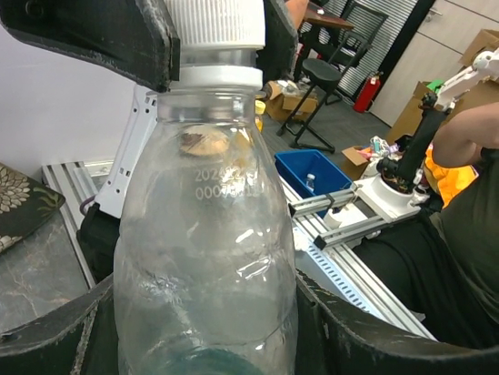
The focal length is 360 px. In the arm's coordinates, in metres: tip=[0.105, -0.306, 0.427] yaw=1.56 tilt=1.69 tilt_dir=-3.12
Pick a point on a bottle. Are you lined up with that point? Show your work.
Bottle: pixel (204, 261)
Going straight down, the gripper lands: below the picture
Gap right in the picture ≈ -0.012 m
Gap up in the picture ≈ -0.040 m (measured parallel to the ground, though from here the point appears above the landing spot)
Picture right, in the arm's axes = (cos(yaw), sin(yaw)) = (cos(1.56), sin(1.56)) = (0.011, 1.000)
Picture up, in the arm's axes = (-sin(yaw), cos(yaw)) = (-1.000, 0.011)
Move = gap right * picture right + gap up * picture up = -0.012 * (0.011, 1.000) + (-0.040) * (-1.000, 0.011) = (0.040, -0.012) m
Target = tip + move = (0.105, -0.306) + (0.040, -0.012) = (0.145, -0.318) m
Distance to move = sqrt(0.040^2 + (-0.012)^2) = 0.042 m
Lined up (within 0.02 m)? 0.042 >= 0.02, so no
